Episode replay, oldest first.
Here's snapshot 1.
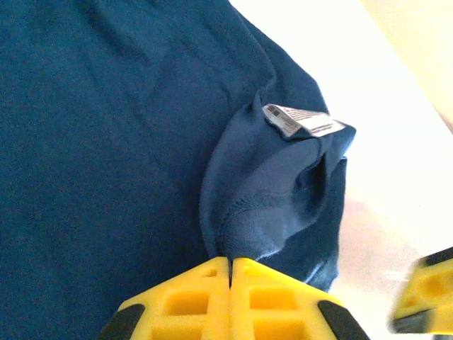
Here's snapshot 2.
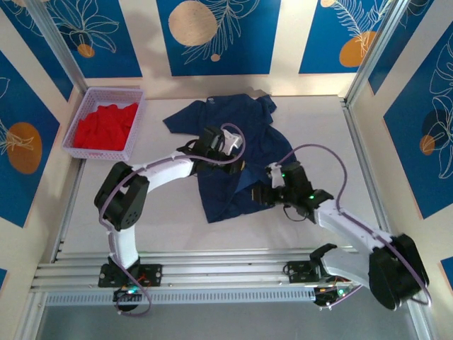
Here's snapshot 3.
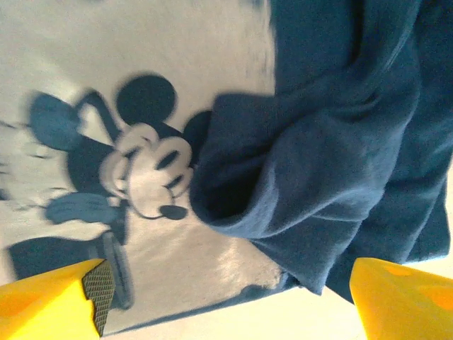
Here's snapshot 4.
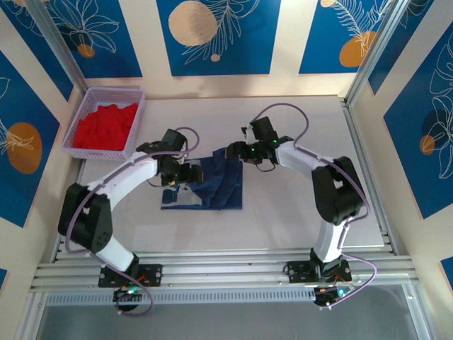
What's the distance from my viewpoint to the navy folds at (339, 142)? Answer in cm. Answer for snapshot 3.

14.2

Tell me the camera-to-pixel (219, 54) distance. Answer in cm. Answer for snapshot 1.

24.1

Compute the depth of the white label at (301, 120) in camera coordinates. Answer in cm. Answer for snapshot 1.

22.3

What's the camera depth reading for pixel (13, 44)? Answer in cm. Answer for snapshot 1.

16.7

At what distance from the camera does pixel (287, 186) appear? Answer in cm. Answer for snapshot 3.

14.5

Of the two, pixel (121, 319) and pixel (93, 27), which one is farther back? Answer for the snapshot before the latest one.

pixel (121, 319)

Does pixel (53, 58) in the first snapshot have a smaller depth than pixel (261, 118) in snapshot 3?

no

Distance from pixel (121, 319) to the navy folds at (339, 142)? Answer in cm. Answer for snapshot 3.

16.3

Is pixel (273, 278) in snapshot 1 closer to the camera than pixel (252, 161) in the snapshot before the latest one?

yes

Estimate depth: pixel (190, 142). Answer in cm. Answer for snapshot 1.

20.3

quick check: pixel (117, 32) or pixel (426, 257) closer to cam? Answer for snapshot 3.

pixel (117, 32)

